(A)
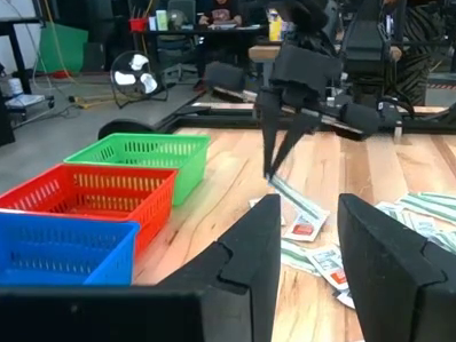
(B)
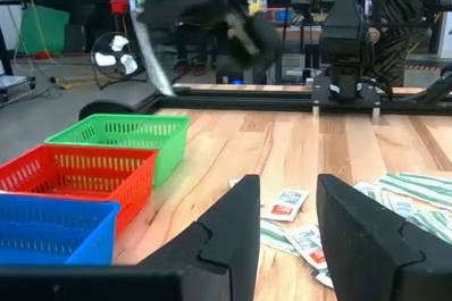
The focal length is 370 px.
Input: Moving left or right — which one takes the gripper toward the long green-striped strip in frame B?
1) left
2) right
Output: 2
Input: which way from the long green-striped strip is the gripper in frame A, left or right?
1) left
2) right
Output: 1
